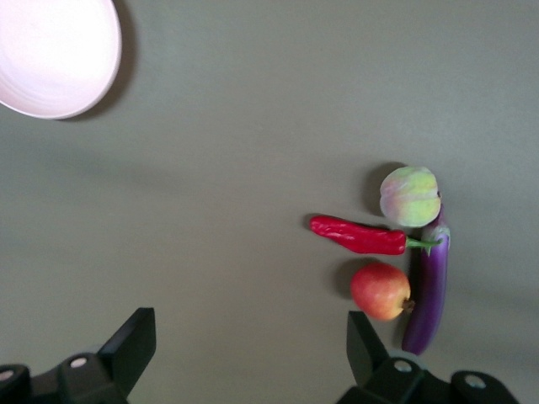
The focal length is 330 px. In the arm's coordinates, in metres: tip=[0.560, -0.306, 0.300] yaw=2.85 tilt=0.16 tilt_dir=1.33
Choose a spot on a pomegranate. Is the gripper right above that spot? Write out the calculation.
Pomegranate: at (381, 291)
Where the gripper would land: (262, 197)
Gap right in the picture ≈ 0.155 m
Gap up in the picture ≈ -0.116 m
Picture right, in the arm's axes = (cos(yaw), sin(yaw)) = (cos(2.85), sin(2.85)) = (-0.958, 0.287)
Picture up, in the arm's axes = (-sin(yaw), cos(yaw)) = (-0.287, -0.958)
Move = gap right × picture right + gap up × picture up = 0.155 × (-0.958, 0.287) + (-0.116) × (-0.287, -0.958) = (-0.115, 0.156) m
New position = tip + move = (0.560, -0.306) + (-0.115, 0.156) = (0.445, -0.150) m
Length of the move = √((-0.115)² + 0.156²) = 0.194 m
Lined up (within 0.02 m)? 0.194 ≥ 0.02, so no
